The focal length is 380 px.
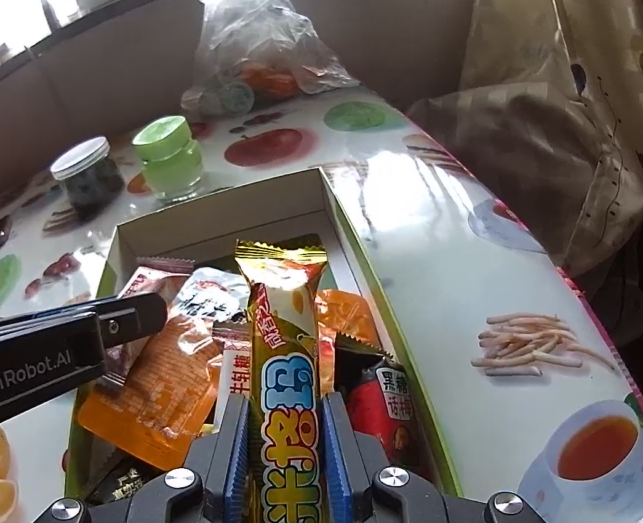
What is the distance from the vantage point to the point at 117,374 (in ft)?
0.456

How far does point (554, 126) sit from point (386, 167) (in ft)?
1.136

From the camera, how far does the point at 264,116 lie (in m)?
0.450

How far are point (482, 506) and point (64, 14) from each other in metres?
0.754

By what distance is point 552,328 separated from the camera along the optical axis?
0.558 feet

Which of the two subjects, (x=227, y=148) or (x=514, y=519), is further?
(x=227, y=148)

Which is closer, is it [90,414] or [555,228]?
[90,414]

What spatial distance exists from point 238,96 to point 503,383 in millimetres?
450

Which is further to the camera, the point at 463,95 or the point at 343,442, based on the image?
the point at 463,95

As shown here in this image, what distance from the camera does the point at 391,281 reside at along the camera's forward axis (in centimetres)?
21.2

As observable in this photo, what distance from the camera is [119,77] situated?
50.3 cm

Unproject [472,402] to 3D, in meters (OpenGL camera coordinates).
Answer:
(0.069, -0.060, -0.151)

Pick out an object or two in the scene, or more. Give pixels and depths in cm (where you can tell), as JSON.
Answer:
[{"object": "box", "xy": [339, 223]}, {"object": "long gold snack bar", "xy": [285, 398], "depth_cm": 10.7}, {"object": "orange packet", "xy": [165, 381], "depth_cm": 14.4}]

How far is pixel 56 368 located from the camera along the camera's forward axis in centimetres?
6.8

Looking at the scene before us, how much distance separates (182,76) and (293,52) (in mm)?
237

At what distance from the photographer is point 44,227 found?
351 mm

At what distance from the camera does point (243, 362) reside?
0.460 feet

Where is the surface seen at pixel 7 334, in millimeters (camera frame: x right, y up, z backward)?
(-70, -14, -62)
